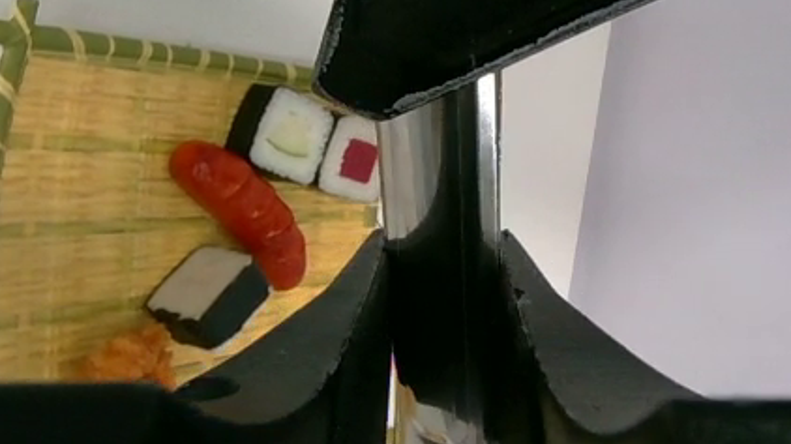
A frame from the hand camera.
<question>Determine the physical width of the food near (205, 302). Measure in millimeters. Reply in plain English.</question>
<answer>The physical width of the food near (205, 302) comes out to 44 millimetres.</answer>
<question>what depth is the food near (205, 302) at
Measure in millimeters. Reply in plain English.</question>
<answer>The image puts the food near (205, 302) at a depth of 304 millimetres.</answer>
